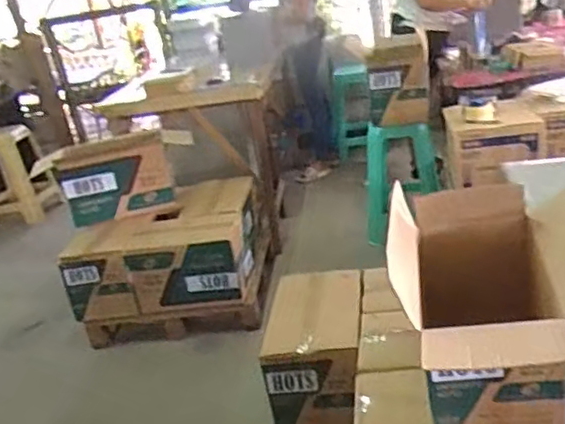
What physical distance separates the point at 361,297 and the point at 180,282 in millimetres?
968

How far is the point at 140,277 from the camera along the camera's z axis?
2.733 meters

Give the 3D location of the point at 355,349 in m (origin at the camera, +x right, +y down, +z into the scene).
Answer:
(0.195, 0.367, 1.690)

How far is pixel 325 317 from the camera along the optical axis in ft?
6.124

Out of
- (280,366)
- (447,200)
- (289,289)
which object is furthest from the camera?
(289,289)

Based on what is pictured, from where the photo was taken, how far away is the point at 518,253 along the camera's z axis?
1.574m

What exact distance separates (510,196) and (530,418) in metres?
0.565

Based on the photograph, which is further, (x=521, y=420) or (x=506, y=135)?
(x=506, y=135)

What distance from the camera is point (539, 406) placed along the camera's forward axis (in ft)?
3.873

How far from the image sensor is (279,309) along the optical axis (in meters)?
1.945

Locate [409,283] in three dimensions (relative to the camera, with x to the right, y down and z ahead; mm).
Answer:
(257, 145, 1276)

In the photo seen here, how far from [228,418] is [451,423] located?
3.561 feet

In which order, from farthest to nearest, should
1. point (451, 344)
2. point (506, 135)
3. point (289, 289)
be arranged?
point (506, 135)
point (289, 289)
point (451, 344)

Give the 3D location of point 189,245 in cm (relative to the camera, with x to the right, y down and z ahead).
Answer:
(-37.6, 13.9, 267.7)

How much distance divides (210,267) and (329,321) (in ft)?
3.176

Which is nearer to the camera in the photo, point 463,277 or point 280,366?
point 463,277

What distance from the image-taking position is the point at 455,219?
5.184ft

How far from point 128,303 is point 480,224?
67.44 inches

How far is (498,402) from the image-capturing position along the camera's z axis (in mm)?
1215

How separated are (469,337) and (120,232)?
1.951m

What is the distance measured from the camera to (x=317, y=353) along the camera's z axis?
1.774 meters

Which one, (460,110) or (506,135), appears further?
(460,110)

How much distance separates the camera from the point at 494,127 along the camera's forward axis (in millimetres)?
2447
